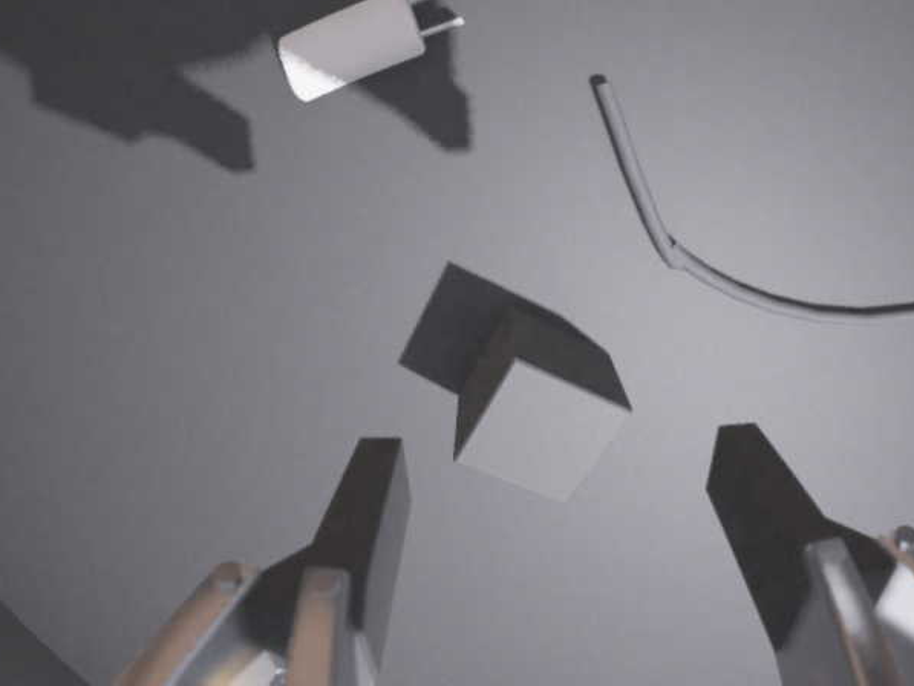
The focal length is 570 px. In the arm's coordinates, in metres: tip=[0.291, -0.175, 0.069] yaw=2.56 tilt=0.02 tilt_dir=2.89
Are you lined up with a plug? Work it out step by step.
Plug: at (355, 42)
Spot straight below the gripper: (526, 276)
Gap right in the picture ≈ -0.056 m
Gap up in the picture ≈ 0.091 m
Picture right, in the arm's axes = (cos(yaw), sin(yaw)) = (cos(2.56), sin(2.56)) = (-0.836, 0.549)
Picture up, in the arm's axes = (-sin(yaw), cos(yaw)) = (-0.549, -0.836)
Move = gap right × picture right + gap up × picture up = -0.056 × (-0.836, 0.549) + 0.091 × (-0.549, -0.836) = (-0.003, -0.107) m
Goal = tip + move = (0.291, -0.175) + (-0.003, -0.107) = (0.288, -0.282) m
Distance to move = √((-0.003)² + (-0.107)²) = 0.107 m
Lined up (within 0.02 m)? 0.107 ≥ 0.02, so no
